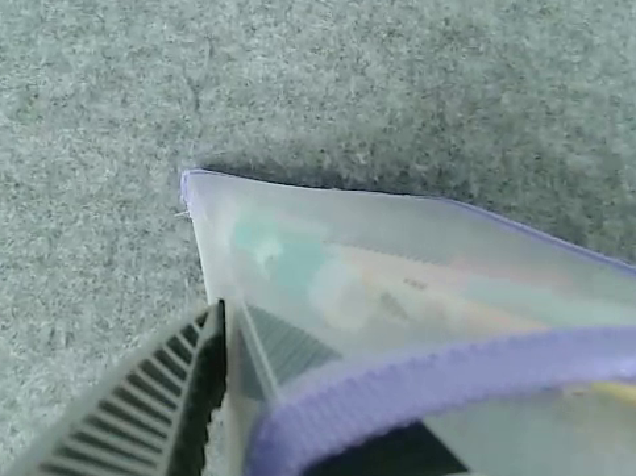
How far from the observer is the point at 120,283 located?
0.907 ft

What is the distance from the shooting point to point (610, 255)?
30.3cm

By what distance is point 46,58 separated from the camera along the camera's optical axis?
0.924ft

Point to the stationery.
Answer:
(383,280)

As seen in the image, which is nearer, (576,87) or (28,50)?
(28,50)

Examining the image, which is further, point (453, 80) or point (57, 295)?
point (453, 80)

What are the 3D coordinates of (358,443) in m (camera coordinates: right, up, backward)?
(0.006, -0.031, -0.090)

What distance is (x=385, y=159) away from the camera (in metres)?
0.296

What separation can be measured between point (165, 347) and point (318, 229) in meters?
0.141

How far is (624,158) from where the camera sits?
31.0 centimetres

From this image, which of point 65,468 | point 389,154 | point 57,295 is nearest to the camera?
point 65,468

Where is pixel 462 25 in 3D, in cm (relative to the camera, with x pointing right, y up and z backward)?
(7.3, 10.8, -30.7)

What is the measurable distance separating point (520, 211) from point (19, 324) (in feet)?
0.807

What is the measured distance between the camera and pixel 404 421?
9.4 cm

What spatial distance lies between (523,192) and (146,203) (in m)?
0.185

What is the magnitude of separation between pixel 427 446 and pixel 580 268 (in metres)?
0.223

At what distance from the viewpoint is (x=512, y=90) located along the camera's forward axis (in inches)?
12.08

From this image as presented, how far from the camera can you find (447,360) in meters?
0.104
